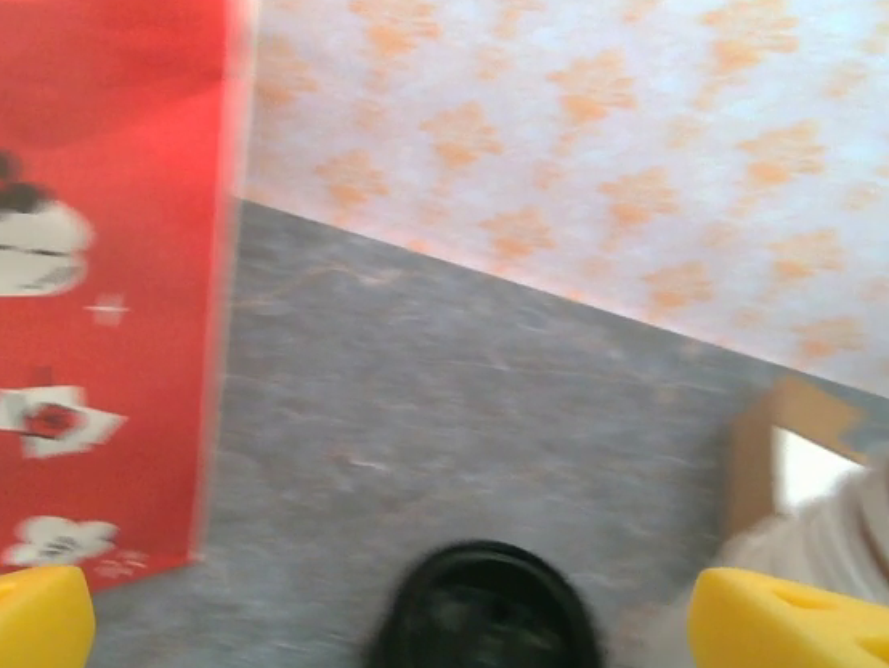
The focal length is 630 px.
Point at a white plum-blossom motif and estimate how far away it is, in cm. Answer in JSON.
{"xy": [52, 538], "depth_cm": 23.5}
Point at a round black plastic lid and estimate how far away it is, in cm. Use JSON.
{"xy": [487, 659], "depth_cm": 27.2}
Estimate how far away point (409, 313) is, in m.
0.469
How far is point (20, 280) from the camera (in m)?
0.153
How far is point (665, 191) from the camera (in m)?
0.469
